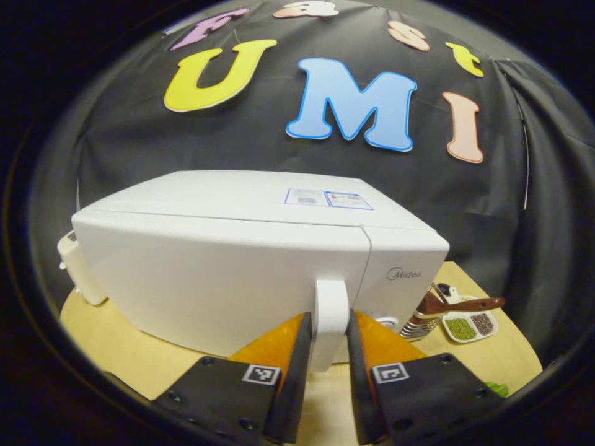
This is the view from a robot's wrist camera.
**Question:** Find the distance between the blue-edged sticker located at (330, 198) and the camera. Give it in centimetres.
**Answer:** About 21.1 cm.

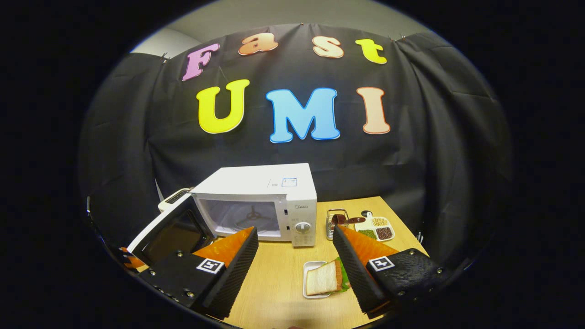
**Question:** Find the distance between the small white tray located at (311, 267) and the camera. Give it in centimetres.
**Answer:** About 35.1 cm.

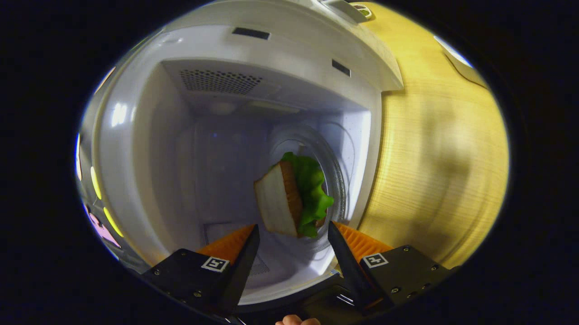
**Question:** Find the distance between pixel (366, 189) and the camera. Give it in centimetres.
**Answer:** About 14.7 cm.

